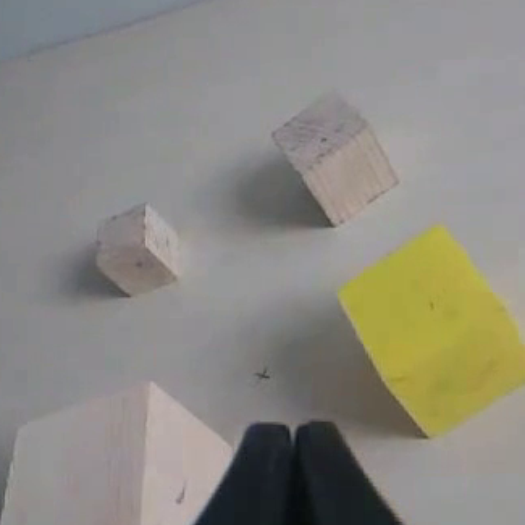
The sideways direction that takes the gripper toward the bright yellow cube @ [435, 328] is right.
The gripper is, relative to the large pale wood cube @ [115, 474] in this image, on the right.
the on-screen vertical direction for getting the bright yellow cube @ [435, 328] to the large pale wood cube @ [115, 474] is down
